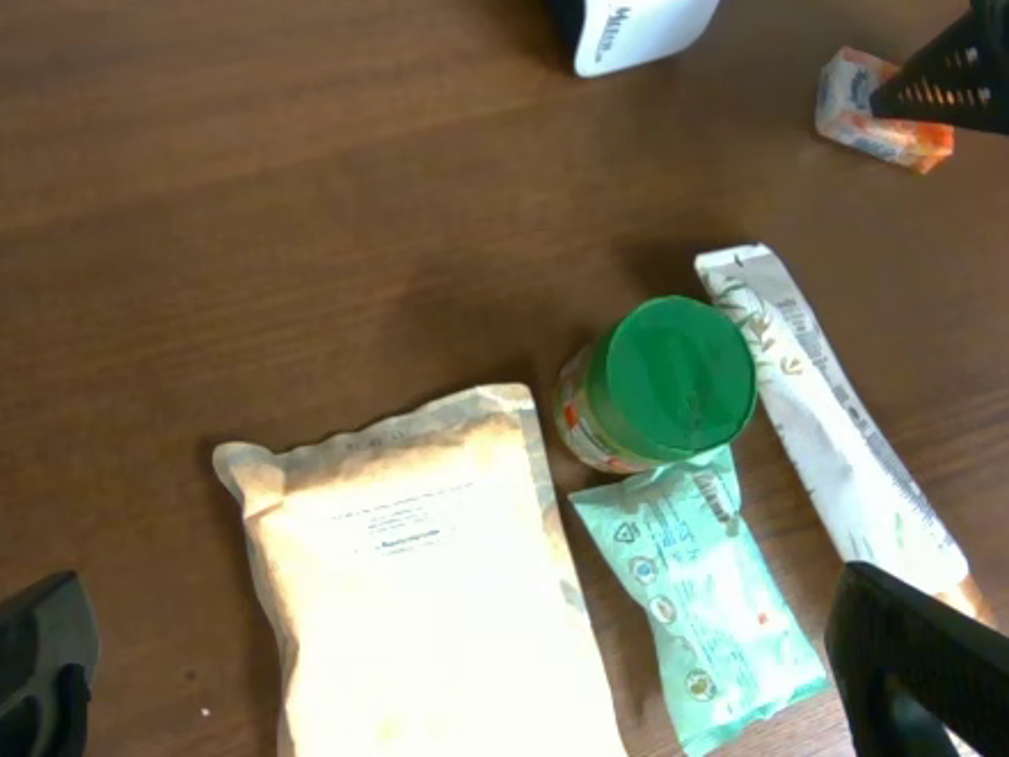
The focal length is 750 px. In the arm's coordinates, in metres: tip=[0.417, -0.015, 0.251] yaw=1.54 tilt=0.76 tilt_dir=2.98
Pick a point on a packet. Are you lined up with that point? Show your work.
Packet: at (410, 554)
Spot straight below the gripper: (389, 582)
Gap right in the picture ≈ 0.009 m
Gap up in the picture ≈ 0.012 m
Picture right, in the arm's axes = (cos(yaw), sin(yaw)) = (cos(1.54), sin(1.54)) = (0.031, 1.000)
Picture up, in the arm's axes = (-sin(yaw), cos(yaw)) = (-1.000, 0.031)
Move = gap right · picture right + gap up · picture up = 0.009 · (0.031, 1.000) + 0.012 · (-1.000, 0.031) = (-0.012, 0.009) m
New position = tip + move = (0.417, -0.015) + (-0.012, 0.009) = (0.405, -0.006) m
Length of the move = √((-0.012)² + 0.009²) = 0.015 m
Lined up (within 0.02 m)? 0.015 < 0.02, so yes
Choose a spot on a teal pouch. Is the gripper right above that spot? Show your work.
Teal pouch: at (742, 668)
Spot straight below the gripper: (389, 582)
Gap right in the picture ≈ 0.154 m
Gap up in the picture ≈ -0.034 m
Picture right, in the arm's axes = (cos(yaw), sin(yaw)) = (cos(1.54), sin(1.54)) = (0.031, 1.000)
Picture up, in the arm's axes = (-sin(yaw), cos(yaw)) = (-1.000, 0.031)
Move = gap right · picture right + gap up · picture up = 0.154 · (0.031, 1.000) + (-0.034) · (-1.000, 0.031) = (0.039, 0.153) m
New position = tip + move = (0.417, -0.015) + (0.039, 0.153) = (0.456, 0.138) m
Length of the move = √(0.039² + 0.153²) = 0.158 m
Lined up (within 0.02 m)? 0.158 ≥ 0.02, so no
